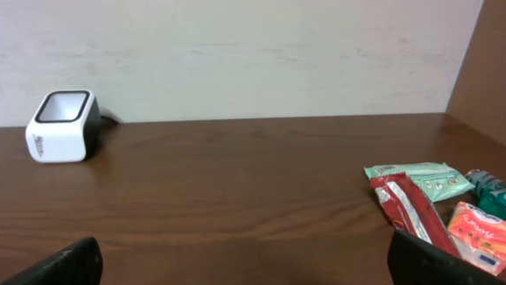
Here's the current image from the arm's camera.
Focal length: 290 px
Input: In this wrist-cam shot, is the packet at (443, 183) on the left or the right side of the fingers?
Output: From what I can see, right.
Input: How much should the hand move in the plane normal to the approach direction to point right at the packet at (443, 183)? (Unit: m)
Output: You'd move 0.269 m right and 0.116 m down.
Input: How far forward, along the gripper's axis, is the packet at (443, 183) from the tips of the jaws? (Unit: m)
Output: 0.254 m forward.
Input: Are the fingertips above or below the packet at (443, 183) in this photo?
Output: In the photo, the fingertips are below the packet at (443, 183).
